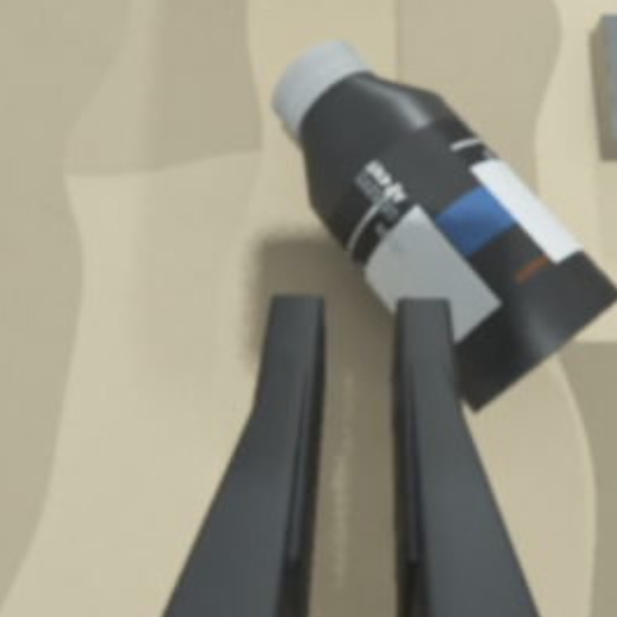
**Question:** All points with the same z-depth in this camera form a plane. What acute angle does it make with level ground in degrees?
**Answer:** Roughly 18 deg

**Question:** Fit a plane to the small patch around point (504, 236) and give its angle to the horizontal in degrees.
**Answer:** Roughly 5 deg

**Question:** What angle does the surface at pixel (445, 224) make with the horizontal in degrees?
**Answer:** Roughly 16 deg

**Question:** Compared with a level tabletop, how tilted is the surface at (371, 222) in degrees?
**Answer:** Roughly 50 deg

